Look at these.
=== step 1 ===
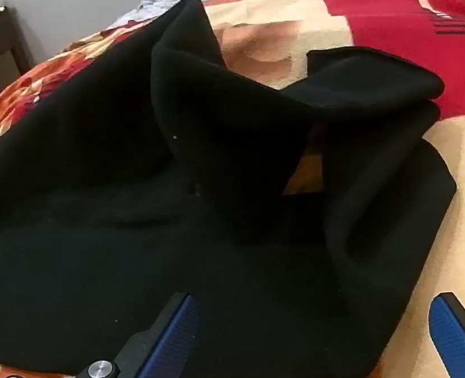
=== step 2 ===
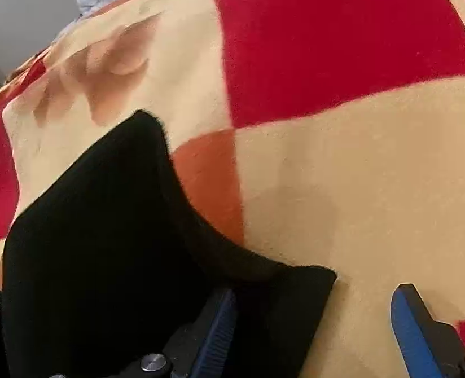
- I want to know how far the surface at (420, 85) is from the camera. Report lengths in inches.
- approx. 5.2 inches
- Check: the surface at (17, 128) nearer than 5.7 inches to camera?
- no
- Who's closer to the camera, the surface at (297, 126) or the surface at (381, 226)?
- the surface at (381, 226)
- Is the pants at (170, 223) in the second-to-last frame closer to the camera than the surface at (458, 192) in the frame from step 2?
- no
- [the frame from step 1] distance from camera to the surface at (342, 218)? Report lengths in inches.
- approx. 5.5 inches
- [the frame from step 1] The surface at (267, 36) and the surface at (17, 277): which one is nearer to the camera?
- the surface at (17, 277)
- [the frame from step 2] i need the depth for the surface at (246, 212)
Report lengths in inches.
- approx. 5.9 inches
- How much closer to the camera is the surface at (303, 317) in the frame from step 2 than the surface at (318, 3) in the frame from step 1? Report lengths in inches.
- 10.3 inches
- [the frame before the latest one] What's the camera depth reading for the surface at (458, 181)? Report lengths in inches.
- approx. 6.9 inches
